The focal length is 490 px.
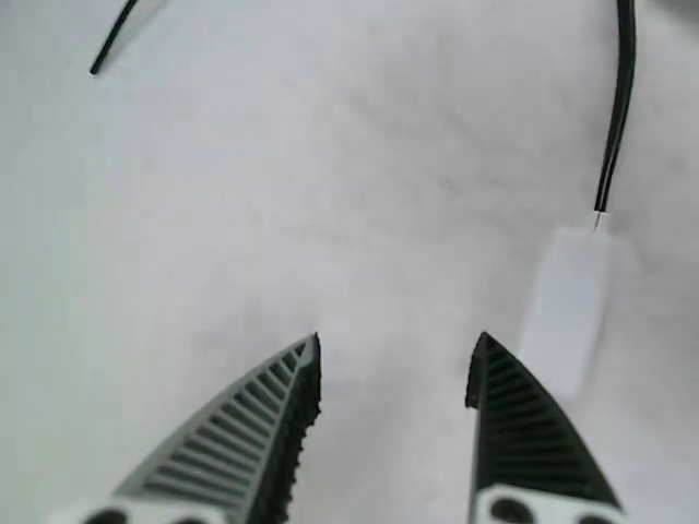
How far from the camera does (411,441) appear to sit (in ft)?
0.62

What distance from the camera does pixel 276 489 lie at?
0.287 feet

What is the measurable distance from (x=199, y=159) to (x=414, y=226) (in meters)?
0.11

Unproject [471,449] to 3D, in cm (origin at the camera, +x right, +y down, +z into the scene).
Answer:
(4.4, 6.8, 17.9)

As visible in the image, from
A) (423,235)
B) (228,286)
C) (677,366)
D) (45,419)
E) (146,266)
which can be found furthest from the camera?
(45,419)

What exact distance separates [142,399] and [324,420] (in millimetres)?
102

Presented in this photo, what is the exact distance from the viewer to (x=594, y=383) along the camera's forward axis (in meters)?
0.16

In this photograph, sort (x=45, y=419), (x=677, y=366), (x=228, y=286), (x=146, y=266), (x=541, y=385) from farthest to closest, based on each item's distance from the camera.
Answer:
(x=45, y=419), (x=146, y=266), (x=228, y=286), (x=677, y=366), (x=541, y=385)

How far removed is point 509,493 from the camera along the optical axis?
76mm

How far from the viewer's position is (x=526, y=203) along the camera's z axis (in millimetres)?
171

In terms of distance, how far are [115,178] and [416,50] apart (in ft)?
0.55

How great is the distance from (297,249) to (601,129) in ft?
0.40

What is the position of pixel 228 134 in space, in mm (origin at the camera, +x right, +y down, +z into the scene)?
(-56, -58, 225)

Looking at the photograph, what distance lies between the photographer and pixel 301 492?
0.682 feet

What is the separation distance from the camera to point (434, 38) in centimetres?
18.6

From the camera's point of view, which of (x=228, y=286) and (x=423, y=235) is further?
(x=228, y=286)

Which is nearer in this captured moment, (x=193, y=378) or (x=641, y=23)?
(x=641, y=23)

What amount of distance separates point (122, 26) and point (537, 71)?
20.8 cm

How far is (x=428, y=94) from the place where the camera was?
18.6cm

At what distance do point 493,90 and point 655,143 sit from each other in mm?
55

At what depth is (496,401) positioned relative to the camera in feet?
0.34

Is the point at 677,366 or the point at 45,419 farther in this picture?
the point at 45,419

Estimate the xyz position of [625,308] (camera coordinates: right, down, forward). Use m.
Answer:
(0.088, 0.015, 0.158)
